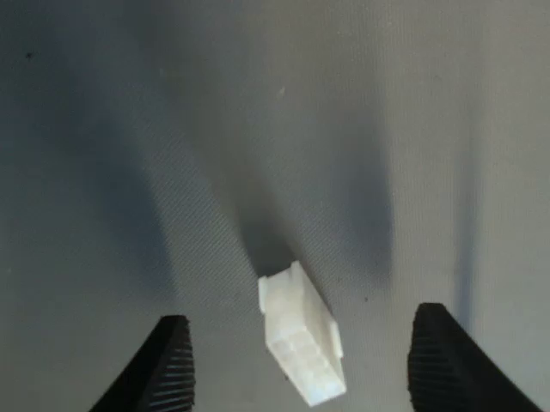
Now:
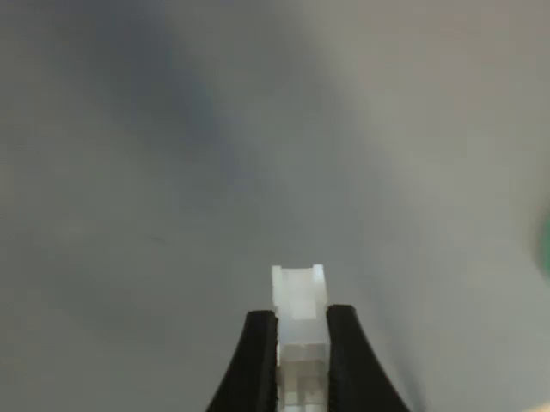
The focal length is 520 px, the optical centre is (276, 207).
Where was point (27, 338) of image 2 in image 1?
out of view
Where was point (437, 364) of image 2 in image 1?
out of view
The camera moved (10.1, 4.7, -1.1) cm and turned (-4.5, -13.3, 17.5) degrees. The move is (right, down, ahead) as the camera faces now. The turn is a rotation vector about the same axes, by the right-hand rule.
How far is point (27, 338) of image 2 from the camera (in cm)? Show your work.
Same point in image 1: out of view, so can't triangulate
Estimated depth ~ 18.8 cm
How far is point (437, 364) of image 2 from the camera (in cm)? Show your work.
Same point in image 1: out of view, so can't triangulate
Estimated depth ~ 19.9 cm
